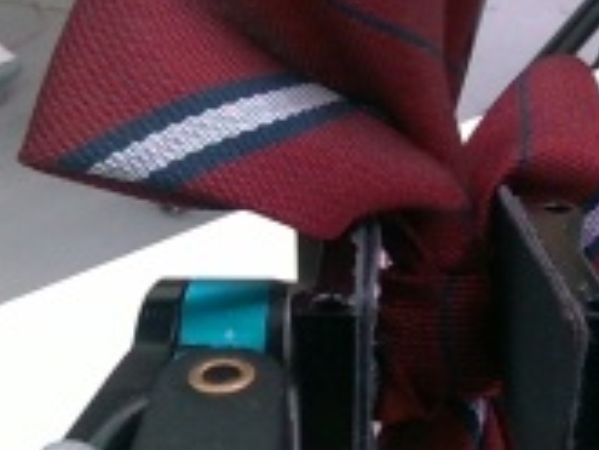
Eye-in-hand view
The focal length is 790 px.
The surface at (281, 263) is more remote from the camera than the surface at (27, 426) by 0.051m.
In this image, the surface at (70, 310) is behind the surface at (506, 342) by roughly 0.200m.
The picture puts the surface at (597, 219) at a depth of 0.113m.
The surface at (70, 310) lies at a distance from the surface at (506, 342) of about 0.228m.
